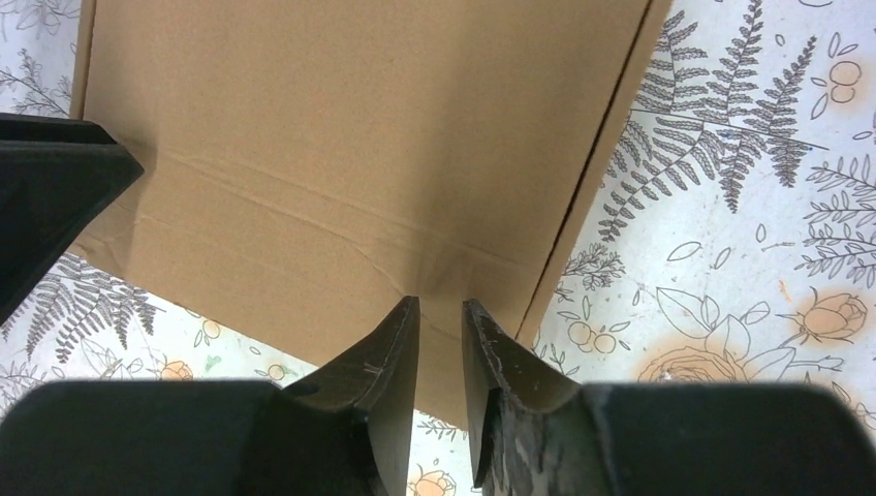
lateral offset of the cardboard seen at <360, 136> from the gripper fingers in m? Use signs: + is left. 0.028
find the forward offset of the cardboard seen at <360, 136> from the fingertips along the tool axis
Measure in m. 0.047
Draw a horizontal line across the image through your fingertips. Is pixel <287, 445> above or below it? below
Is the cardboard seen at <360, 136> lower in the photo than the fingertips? no
